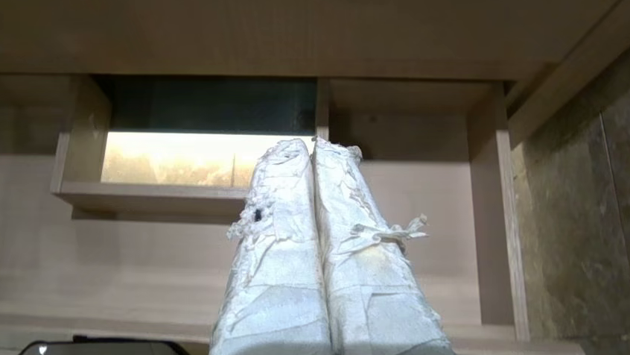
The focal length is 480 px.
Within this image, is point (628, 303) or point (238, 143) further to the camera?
point (238, 143)

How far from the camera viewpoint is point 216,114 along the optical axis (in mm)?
926

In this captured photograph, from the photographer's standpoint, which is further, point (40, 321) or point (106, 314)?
point (106, 314)

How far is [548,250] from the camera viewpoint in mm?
844

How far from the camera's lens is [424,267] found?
81.2cm

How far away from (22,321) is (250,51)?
1.470 ft

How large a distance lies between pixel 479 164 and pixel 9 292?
2.651 feet

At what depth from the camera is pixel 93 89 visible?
80.3 cm

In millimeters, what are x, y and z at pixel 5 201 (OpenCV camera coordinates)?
(-546, 43, 802)

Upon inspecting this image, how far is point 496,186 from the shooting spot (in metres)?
0.765

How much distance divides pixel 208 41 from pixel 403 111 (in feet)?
1.296

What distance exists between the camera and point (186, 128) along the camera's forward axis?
91.3 centimetres

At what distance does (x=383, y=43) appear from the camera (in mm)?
626

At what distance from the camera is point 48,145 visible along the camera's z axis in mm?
839

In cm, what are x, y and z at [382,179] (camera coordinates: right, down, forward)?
(11.3, 0.4, 85.3)

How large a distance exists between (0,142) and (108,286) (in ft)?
1.131

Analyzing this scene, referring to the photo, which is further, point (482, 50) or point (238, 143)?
point (238, 143)

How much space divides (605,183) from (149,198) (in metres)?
0.652

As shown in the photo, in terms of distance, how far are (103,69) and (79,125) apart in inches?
5.10

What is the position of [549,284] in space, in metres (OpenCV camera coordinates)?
(0.387, 0.179, 0.844)

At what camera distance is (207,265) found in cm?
78.9
